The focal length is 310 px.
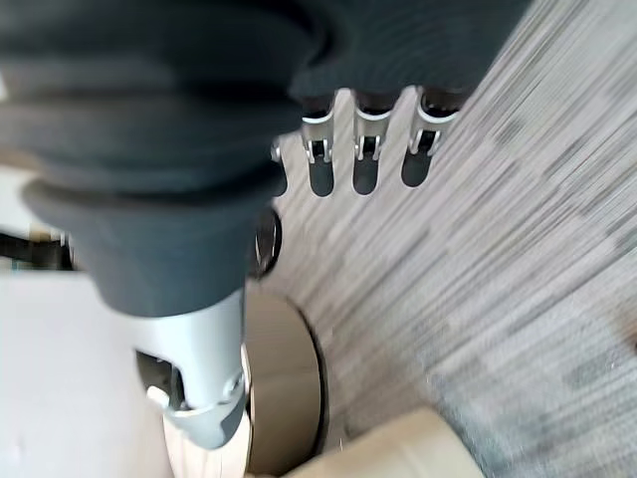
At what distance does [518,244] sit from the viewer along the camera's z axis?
24.42 inches

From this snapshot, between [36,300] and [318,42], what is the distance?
5.304 ft

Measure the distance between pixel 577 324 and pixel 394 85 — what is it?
2.236 ft

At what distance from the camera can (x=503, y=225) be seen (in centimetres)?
64.1

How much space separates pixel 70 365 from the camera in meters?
1.13

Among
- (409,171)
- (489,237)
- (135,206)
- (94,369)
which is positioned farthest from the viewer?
(94,369)

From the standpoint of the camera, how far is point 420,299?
0.76 metres

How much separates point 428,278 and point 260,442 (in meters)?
0.57

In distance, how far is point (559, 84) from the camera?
59.0 centimetres

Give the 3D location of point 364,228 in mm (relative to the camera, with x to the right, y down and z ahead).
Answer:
(174, -74, 899)

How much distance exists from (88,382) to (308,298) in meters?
0.85

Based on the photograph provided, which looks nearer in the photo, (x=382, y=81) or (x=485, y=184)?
(x=382, y=81)

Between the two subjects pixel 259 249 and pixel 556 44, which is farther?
pixel 259 249

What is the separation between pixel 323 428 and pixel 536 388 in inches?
22.75

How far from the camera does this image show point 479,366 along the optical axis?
0.65 m

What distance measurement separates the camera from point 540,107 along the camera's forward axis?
61.0 centimetres

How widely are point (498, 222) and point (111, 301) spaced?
0.74 meters

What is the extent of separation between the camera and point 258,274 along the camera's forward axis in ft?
4.09

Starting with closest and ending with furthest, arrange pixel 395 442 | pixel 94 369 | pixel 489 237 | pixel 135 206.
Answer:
pixel 135 206, pixel 395 442, pixel 489 237, pixel 94 369

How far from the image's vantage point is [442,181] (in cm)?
74.4

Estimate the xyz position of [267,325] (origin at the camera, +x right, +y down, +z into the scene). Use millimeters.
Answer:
(-107, 206, 904)

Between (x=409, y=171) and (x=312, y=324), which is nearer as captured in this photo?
(x=409, y=171)

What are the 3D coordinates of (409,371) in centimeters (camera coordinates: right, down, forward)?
(25.4, 28.5, 75.8)
